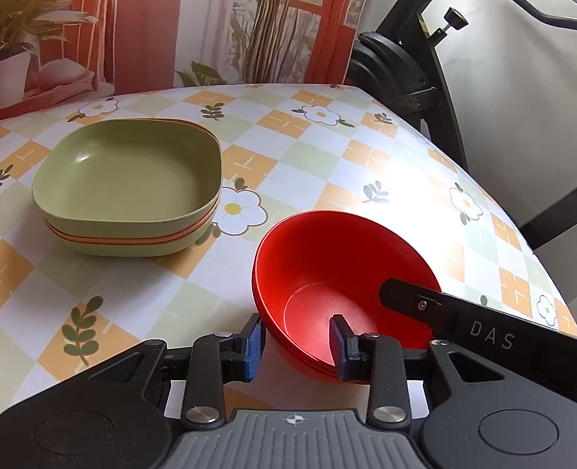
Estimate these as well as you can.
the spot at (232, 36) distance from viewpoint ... 50.6 cm.
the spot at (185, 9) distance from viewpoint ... 42.0 cm.
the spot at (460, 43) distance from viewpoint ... 74.2 cm.
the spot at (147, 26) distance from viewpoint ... 41.0 cm.
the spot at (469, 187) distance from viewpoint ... 41.8 cm.
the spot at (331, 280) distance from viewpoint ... 20.9 cm.
